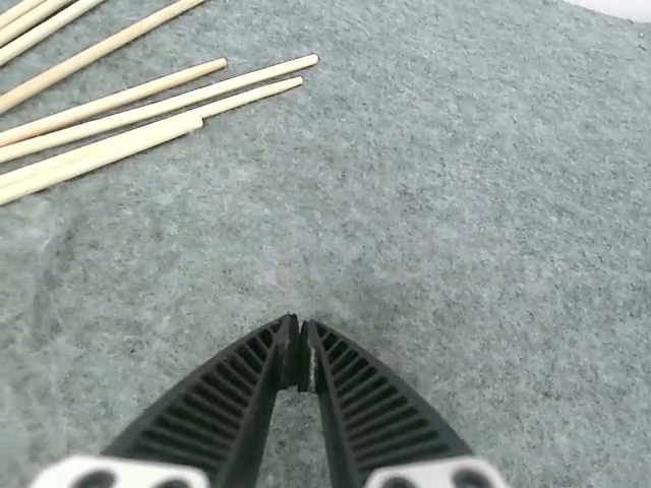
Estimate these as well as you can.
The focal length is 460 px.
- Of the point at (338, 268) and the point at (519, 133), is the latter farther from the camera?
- yep
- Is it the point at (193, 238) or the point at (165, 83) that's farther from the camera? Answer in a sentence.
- The point at (165, 83) sits farther back.
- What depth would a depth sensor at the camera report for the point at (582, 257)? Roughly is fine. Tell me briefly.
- Looks like 0.24 metres.
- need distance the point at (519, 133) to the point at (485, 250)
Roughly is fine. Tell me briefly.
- approx 0.09 metres
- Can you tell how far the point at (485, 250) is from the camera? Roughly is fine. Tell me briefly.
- Estimated at 0.23 metres.
